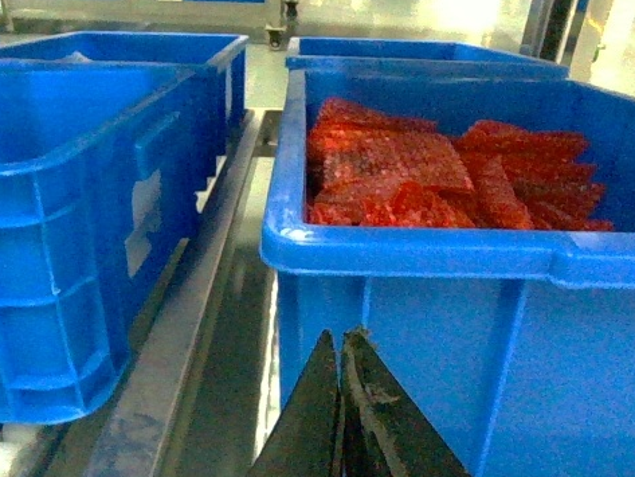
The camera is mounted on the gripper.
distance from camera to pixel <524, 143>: 59.1 cm.
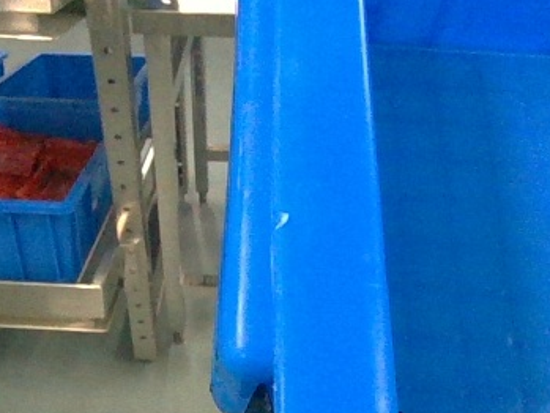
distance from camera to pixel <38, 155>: 136.9 cm.
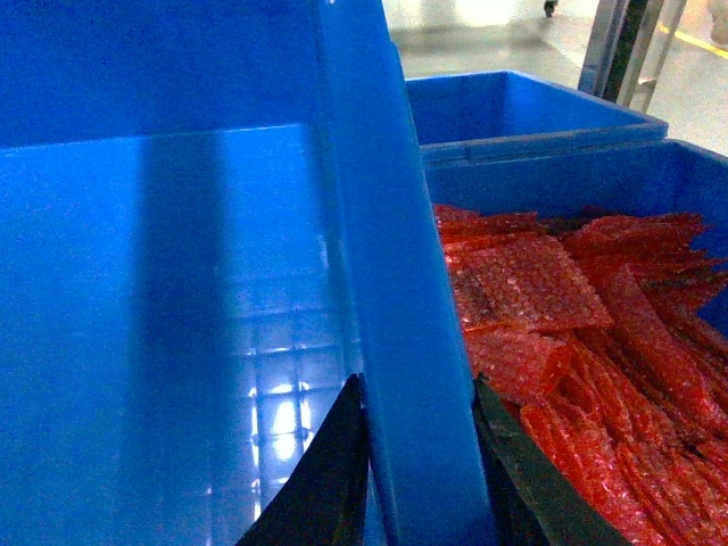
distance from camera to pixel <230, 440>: 21.3 cm.
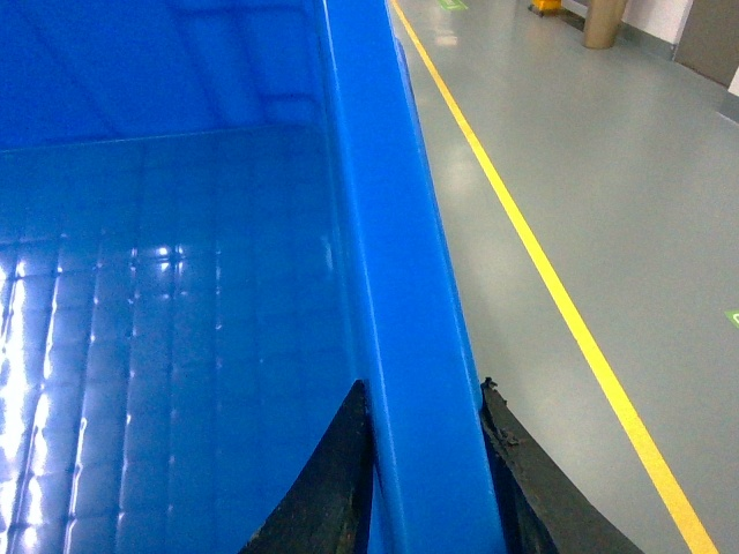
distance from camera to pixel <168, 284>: 24.7 cm.
